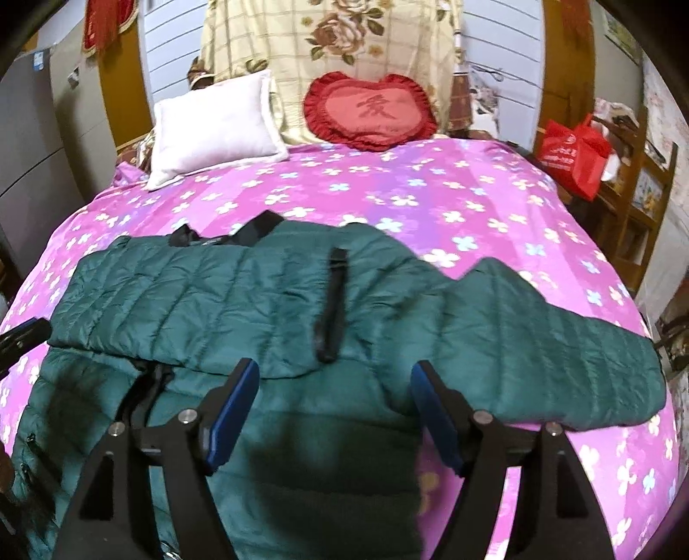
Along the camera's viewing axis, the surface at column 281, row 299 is 9 inches out.
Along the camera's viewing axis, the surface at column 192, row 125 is 22 inches out.
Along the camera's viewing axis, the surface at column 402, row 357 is 6 inches out.
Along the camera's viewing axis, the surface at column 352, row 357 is 7 inches out.
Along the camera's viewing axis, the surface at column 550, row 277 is 11 inches out.
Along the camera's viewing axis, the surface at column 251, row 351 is 7 inches out.
